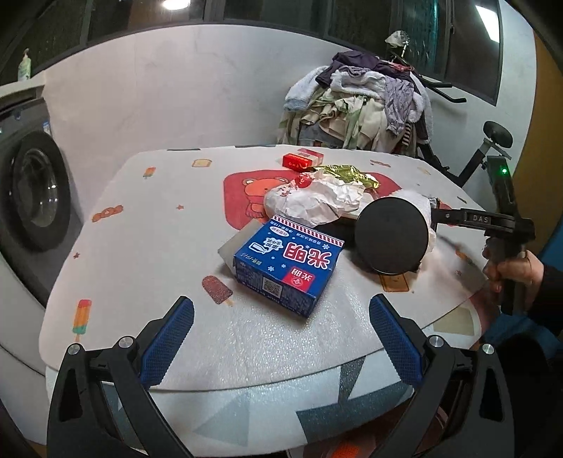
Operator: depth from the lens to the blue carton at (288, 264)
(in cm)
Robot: About 19.2 cm.
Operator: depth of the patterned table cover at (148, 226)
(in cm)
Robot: About 26.4 cm.
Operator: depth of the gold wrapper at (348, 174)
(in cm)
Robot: About 38.1 cm.
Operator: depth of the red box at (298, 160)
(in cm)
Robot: About 41.8 cm.
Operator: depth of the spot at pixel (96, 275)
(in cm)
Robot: About 18.9 cm.
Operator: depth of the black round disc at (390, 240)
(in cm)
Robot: About 22.5 cm.
